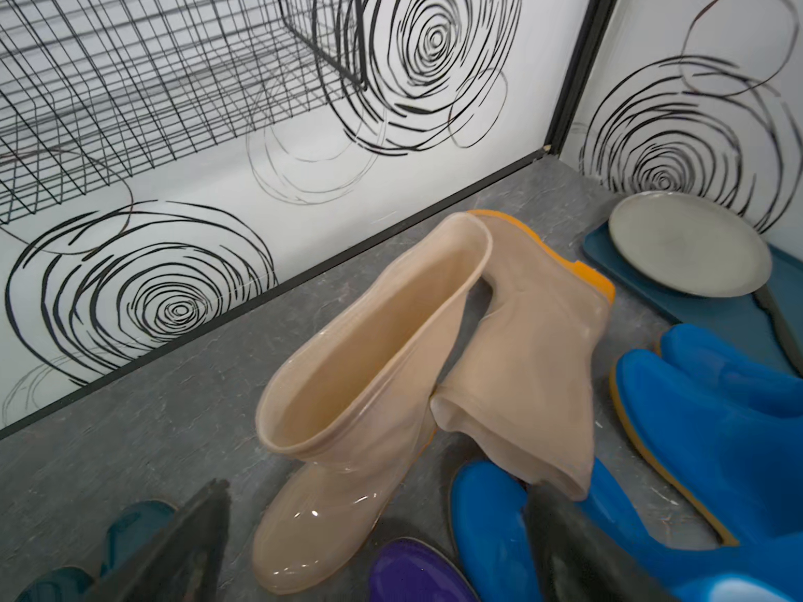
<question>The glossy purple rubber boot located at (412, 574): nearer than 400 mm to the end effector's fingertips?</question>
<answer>Yes</answer>
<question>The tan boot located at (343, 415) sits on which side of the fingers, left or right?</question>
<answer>Left</answer>
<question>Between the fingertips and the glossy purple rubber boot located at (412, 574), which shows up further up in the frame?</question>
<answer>The fingertips</answer>
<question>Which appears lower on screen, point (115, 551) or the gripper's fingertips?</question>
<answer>Point (115, 551)</answer>
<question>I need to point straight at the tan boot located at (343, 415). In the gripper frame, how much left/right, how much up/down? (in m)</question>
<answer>Left 0.017 m, down 0.031 m</answer>
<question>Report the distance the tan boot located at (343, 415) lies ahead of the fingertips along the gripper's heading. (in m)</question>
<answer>0.057 m</answer>
